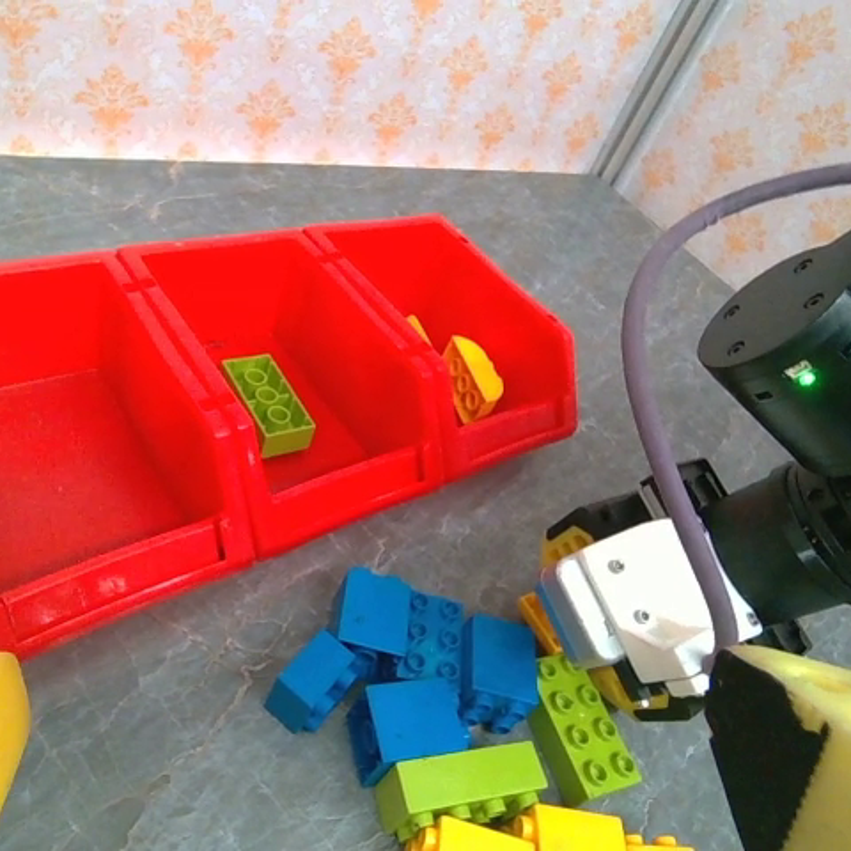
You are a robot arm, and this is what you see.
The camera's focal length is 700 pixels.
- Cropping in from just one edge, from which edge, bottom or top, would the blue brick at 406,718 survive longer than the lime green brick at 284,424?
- top
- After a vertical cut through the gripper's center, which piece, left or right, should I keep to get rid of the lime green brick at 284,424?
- right
